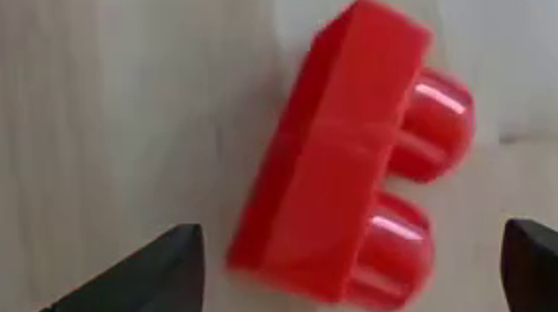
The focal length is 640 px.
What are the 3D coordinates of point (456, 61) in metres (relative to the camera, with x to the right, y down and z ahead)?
(0.048, -0.026, 0.171)

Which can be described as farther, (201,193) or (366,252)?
(201,193)

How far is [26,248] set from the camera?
146 millimetres

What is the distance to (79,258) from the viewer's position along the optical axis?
5.82 inches

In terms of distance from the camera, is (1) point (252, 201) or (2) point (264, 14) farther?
(2) point (264, 14)

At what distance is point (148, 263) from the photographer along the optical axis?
0.291ft

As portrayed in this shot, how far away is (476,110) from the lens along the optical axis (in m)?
0.169

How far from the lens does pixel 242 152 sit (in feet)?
0.517

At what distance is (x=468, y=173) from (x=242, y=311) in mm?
68

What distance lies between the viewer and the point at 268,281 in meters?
0.127

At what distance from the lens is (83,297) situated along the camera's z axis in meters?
0.078

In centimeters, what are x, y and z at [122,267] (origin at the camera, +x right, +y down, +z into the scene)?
(-2.1, 1.5, 8.7)

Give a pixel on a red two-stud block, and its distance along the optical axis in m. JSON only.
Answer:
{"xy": [350, 163], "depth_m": 0.129}

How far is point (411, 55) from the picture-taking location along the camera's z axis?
0.442 ft

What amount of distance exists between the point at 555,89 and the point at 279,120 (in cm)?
8.2

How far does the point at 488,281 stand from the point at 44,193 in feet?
0.363

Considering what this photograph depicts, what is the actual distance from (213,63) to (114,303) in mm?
94
